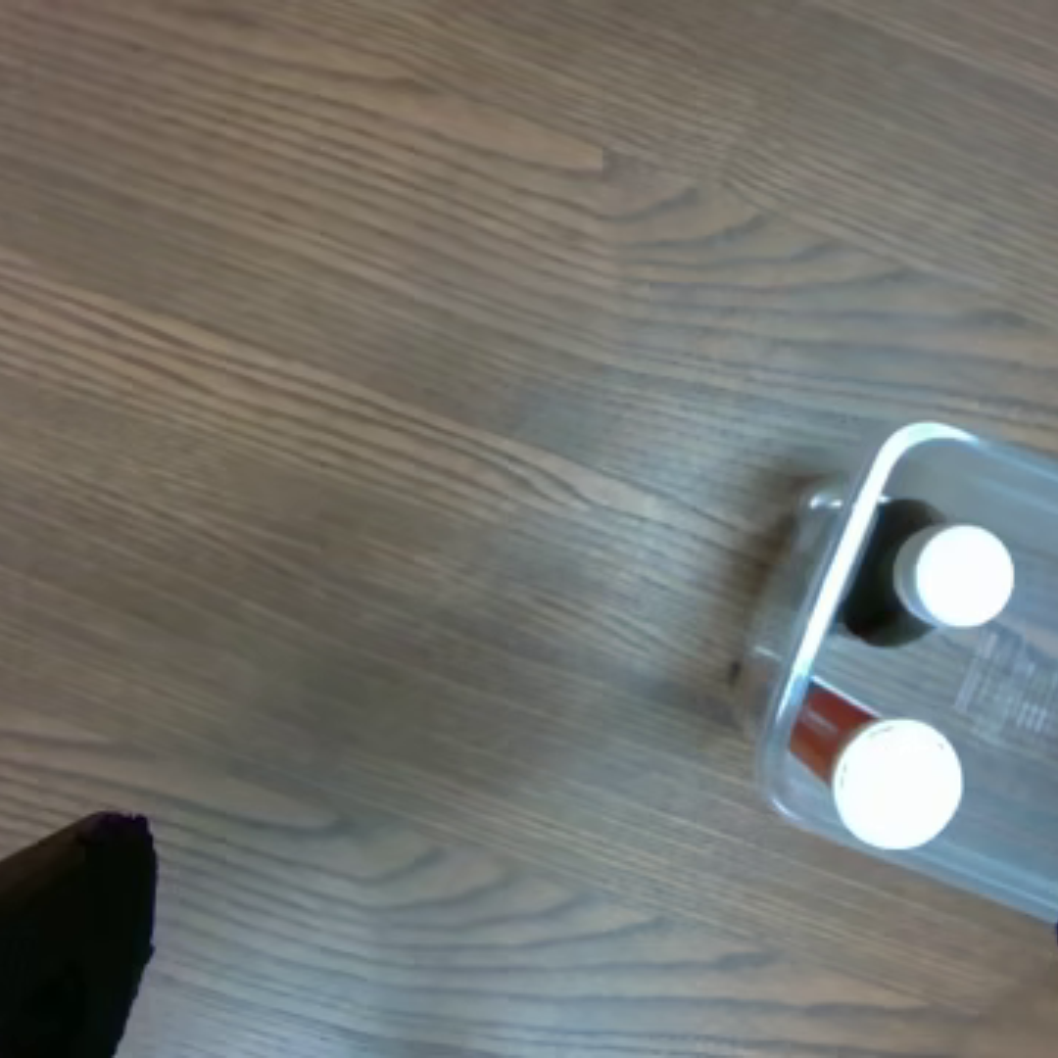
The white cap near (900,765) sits twenty-five centimetres from the camera.
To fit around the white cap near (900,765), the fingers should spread three centimetres.
